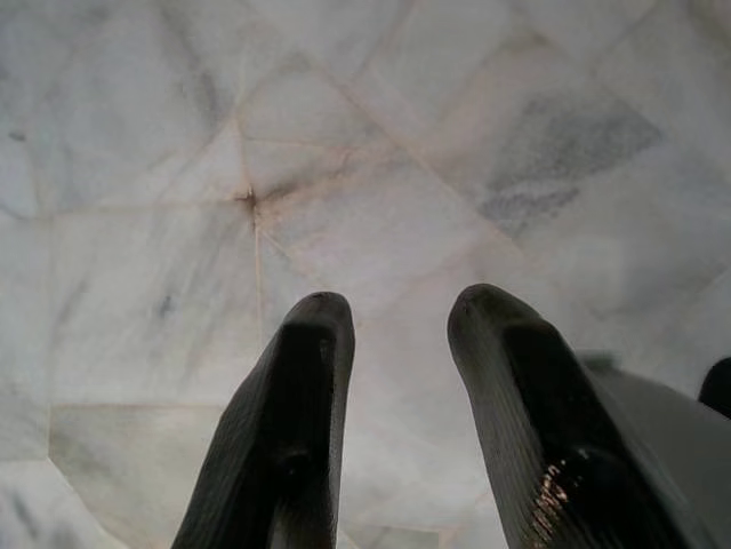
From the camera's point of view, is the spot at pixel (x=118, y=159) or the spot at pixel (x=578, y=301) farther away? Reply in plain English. When the spot at pixel (x=578, y=301) and the spot at pixel (x=118, y=159) are compared by camera distance, the farther is the spot at pixel (x=118, y=159).
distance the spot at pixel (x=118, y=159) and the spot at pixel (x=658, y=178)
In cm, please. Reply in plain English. The straight-line distance between the spot at pixel (x=118, y=159) and the spot at pixel (x=658, y=178) is 89.6 centimeters.
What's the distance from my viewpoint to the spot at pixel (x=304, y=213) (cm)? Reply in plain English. The z-distance from the camera to the spot at pixel (x=304, y=213) is 73.9 centimeters.
